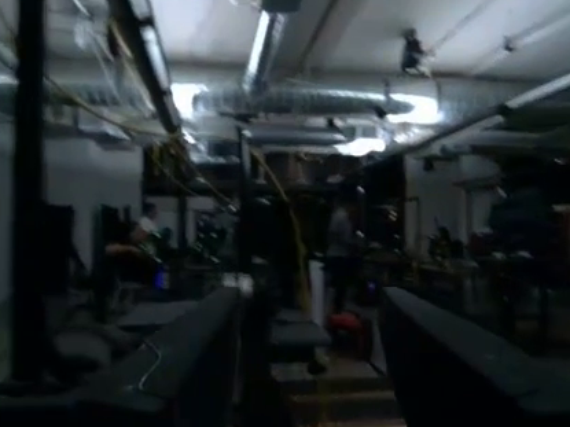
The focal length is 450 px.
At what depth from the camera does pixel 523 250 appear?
14.926 ft

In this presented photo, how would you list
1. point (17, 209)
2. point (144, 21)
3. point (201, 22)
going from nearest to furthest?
point (17, 209), point (144, 21), point (201, 22)

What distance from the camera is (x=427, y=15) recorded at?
11.842 ft

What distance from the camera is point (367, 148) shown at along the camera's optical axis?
5.528 meters

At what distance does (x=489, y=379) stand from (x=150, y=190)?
5474 millimetres

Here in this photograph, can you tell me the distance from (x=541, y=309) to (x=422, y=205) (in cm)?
172.5

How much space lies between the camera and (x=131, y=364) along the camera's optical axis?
0.067 m

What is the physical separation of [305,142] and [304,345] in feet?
14.694

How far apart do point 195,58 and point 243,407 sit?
4020 mm

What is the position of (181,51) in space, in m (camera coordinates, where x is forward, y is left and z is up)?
(4.058, 0.938, 1.469)

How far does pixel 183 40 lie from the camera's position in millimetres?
3869

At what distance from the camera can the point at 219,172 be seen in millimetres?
5376

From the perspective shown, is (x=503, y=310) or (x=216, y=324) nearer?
(x=216, y=324)

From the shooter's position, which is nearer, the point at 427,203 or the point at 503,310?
the point at 503,310

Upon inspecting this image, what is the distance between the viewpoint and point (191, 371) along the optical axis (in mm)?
67

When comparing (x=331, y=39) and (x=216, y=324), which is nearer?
(x=216, y=324)

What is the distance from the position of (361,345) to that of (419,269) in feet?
5.120

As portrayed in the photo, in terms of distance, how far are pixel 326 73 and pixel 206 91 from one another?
1217 millimetres

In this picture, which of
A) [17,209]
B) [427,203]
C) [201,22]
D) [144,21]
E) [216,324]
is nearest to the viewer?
[216,324]

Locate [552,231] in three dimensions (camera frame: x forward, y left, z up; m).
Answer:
(4.523, -2.672, -0.181)

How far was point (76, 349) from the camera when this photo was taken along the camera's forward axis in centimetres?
112.2

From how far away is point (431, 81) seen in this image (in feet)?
15.041

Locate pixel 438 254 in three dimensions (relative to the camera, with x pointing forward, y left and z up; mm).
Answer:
(5235, -1783, -482)
